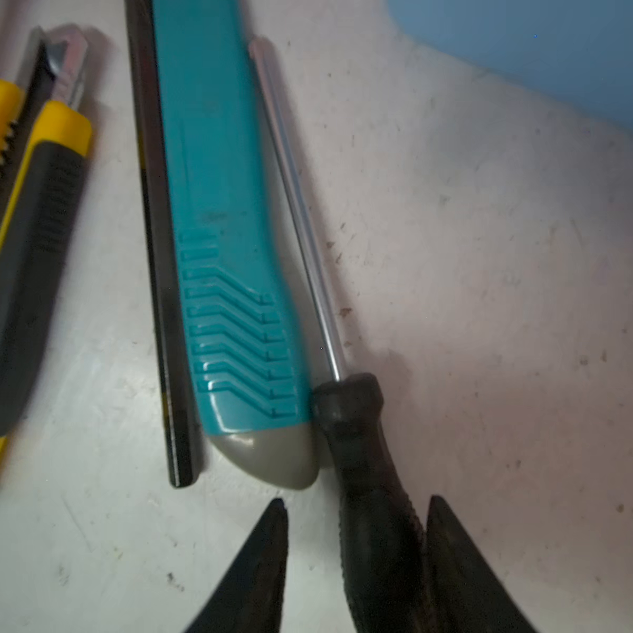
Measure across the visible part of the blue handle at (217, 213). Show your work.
Actual size ≈ 2.7 cm
Endpoints: (173, 221), (267, 205)
Size in pixels = √((267 − 173)² + (221 − 205)²) = 95 px
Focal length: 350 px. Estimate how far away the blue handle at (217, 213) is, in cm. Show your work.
Depth = focal length × actual size / size in pixels = 350 × 2.7 / 95 = 9.9 cm
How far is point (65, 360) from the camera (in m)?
0.118
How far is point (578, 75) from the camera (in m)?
0.092
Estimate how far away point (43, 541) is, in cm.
12.2
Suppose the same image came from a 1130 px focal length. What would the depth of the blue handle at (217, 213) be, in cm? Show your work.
Depth = focal length × actual size / size in pixels = 1130 × 2.7 / 95 = 32.1 cm
